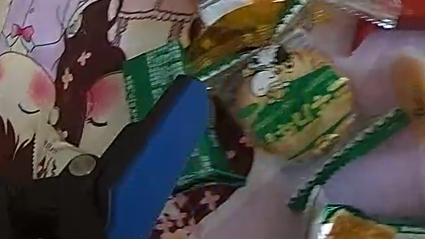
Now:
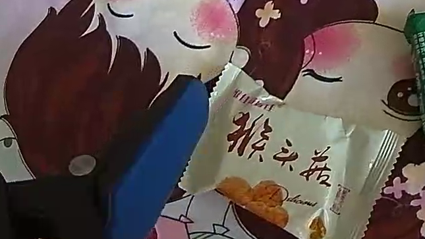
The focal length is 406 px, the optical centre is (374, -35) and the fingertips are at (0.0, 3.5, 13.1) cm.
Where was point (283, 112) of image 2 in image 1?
[63, 153]
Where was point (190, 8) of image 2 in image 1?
[26, 84]
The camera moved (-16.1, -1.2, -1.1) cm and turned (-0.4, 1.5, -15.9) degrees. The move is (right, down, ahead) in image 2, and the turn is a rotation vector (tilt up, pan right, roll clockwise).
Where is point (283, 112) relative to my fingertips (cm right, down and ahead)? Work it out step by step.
In image 1: (63, 153)
Lens distortion: too large to triangulate
Depth ≈ 16.4 cm
Right of the camera ≈ -3.9 cm
Down from the camera ≈ 6.4 cm
Offset = (right, down, depth) − fingertips = (-3.9, 6.4, 16.4) − (0.0, 3.5, 13.1) = (-3.9, 2.9, 3.3) cm
Between the fingers? no
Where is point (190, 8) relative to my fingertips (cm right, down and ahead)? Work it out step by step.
In image 1: (26, 84)
Lens distortion: too large to triangulate
Depth ≈ 19.6 cm
Right of the camera ≈ -9.6 cm
Down from the camera ≈ 2.3 cm
Offset = (right, down, depth) − fingertips = (-9.6, 2.3, 19.6) − (0.0, 3.5, 13.1) = (-9.6, -1.2, 6.5) cm
Between the fingers? no
